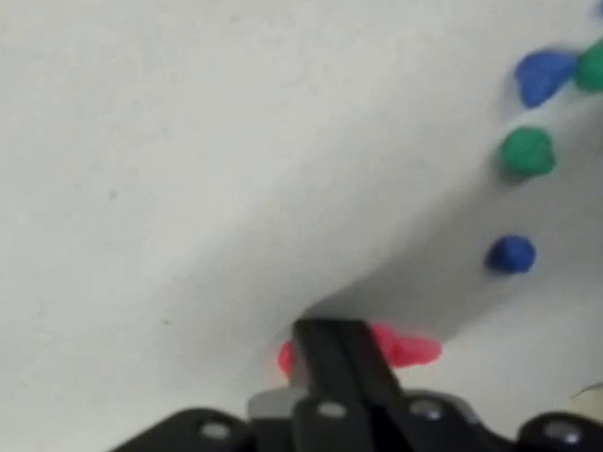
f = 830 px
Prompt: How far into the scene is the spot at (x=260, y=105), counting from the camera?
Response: Its depth is about 5 inches.

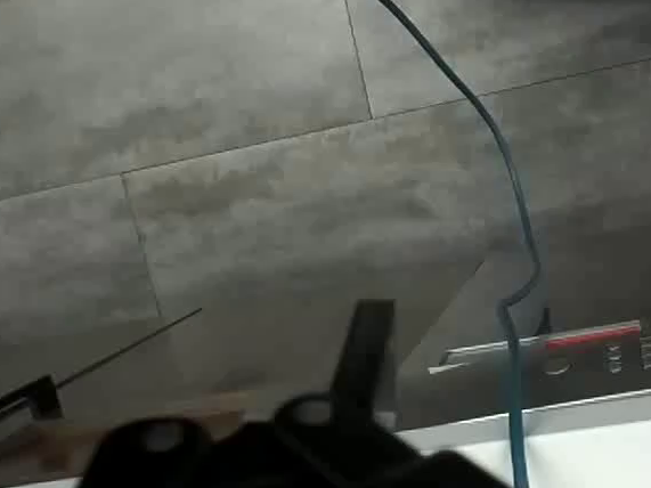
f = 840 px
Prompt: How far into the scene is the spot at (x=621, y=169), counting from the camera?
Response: Its depth is about 49 inches.

